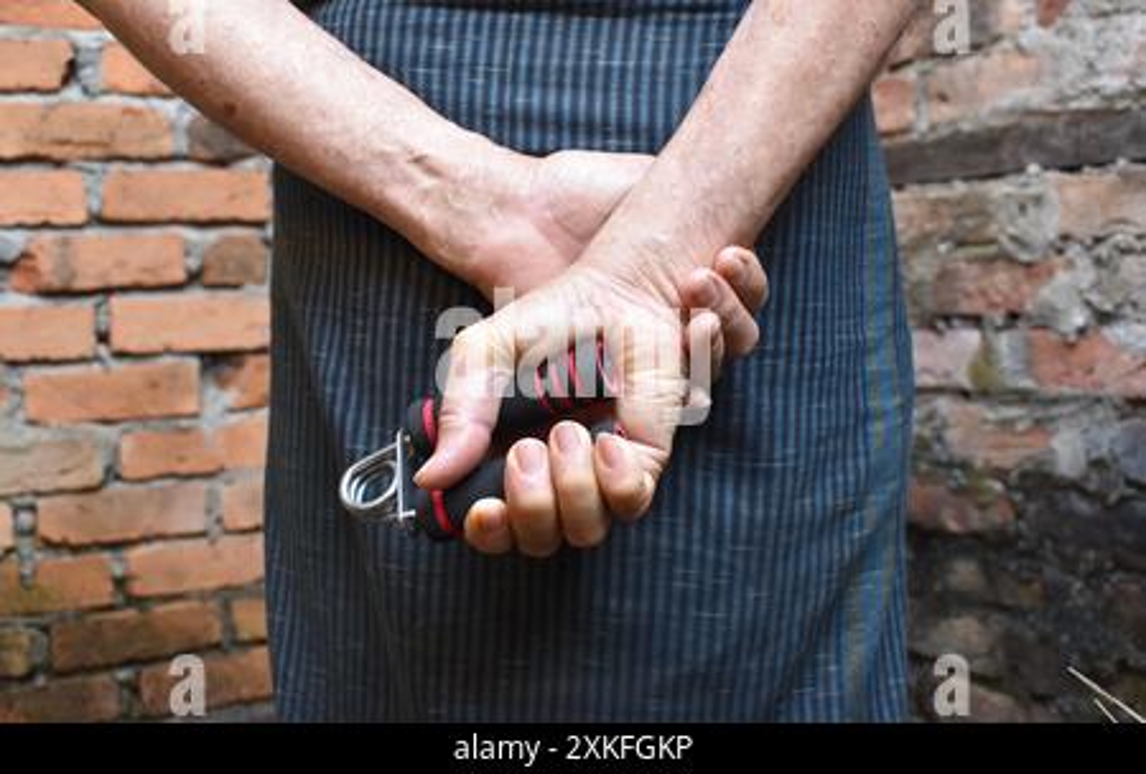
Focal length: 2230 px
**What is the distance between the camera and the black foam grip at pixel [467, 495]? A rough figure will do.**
109 centimeters

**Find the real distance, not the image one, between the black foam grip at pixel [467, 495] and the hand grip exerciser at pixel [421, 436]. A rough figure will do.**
4 centimeters

